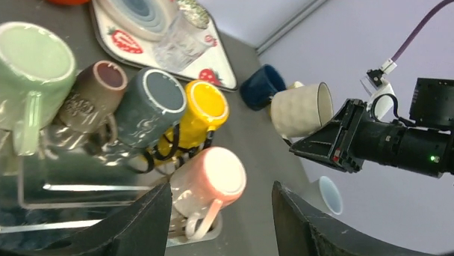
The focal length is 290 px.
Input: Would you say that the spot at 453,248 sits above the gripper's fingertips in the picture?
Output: no
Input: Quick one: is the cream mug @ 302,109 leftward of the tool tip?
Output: no
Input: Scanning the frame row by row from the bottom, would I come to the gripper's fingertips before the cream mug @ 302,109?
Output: yes
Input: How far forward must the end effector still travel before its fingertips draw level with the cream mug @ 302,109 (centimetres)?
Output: 27.6
